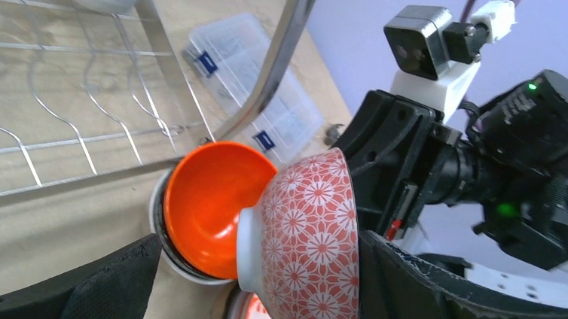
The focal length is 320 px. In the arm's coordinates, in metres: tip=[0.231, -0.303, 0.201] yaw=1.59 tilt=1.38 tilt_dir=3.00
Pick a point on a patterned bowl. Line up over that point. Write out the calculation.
Patterned bowl: pixel (298, 271)
Spot straight below the gripper: (261, 238)
Gap right in the image: about 0.006 m
Gap up in the image: about -0.017 m
Image right, in the arm's axes = (cos(yaw), sin(yaw)) = (cos(1.59), sin(1.59)) = (-0.019, 1.000)
Image up, in the arm's axes = (-sin(yaw), cos(yaw)) = (-1.000, -0.019)
Move = gap right * image right + gap up * image up = 0.006 * (-0.019, 1.000) + (-0.017) * (-1.000, -0.019) = (0.017, 0.006) m
Target = tip + move = (0.231, -0.303) + (0.017, 0.006) = (0.248, -0.297) m
Distance to move = sqrt(0.017^2 + 0.006^2) = 0.018 m
Lined up before moving (within 0.02 m)? 0.018 < 0.02, so yes
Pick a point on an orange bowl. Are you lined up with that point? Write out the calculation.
Orange bowl: pixel (221, 177)
Spot straight below the gripper: (261, 238)
Gap right in the image: about 0.042 m (measured in the arm's xy plane; from this camera angle, the point appears left of the landing spot)
Gap up in the image: about 0.096 m
Image right, in the arm's axes = (cos(yaw), sin(yaw)) = (cos(1.59), sin(1.59)) = (-0.019, 1.000)
Image up, in the arm's axes = (-sin(yaw), cos(yaw)) = (-1.000, -0.019)
Move = gap right * image right + gap up * image up = 0.042 * (-0.019, 1.000) + 0.096 * (-1.000, -0.019) = (-0.097, 0.040) m
Target = tip + move = (0.231, -0.303) + (-0.097, 0.040) = (0.134, -0.263) m
Distance to move = sqrt((-0.097)^2 + 0.040^2) = 0.105 m
Lined up (within 0.02 m)? 0.105 >= 0.02, so no
